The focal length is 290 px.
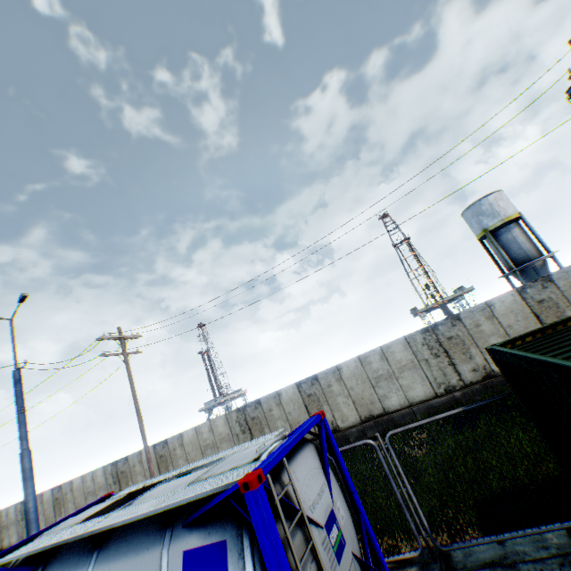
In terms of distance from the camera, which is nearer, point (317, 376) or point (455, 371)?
point (455, 371)

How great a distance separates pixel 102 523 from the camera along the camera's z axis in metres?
4.56

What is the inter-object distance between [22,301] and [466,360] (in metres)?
17.9

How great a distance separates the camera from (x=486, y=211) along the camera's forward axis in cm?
2809

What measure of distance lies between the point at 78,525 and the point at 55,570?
23.0 inches

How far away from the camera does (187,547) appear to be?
3.78 metres

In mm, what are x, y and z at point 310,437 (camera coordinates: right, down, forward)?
(1305, 7805, 14648)

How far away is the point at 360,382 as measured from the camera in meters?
14.1

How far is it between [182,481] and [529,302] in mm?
14036

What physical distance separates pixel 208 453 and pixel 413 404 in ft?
39.3

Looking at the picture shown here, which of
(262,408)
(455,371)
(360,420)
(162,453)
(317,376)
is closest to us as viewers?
(455,371)

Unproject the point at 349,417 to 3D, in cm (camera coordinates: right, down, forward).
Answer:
(314, 648, 1405)

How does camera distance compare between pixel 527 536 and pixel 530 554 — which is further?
pixel 527 536

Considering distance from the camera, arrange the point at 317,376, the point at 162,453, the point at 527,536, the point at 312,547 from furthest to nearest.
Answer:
the point at 162,453
the point at 317,376
the point at 527,536
the point at 312,547

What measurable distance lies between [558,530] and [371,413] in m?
9.25

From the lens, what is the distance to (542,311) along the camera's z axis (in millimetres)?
11656

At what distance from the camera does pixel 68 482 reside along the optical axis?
21.2 metres

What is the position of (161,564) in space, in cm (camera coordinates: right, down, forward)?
(-168, 377, 386)

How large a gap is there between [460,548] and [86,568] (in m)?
6.32

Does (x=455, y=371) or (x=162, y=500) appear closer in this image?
(x=162, y=500)

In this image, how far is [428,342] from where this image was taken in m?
13.1

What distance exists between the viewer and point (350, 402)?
46.3ft

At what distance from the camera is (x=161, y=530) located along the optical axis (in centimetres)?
418
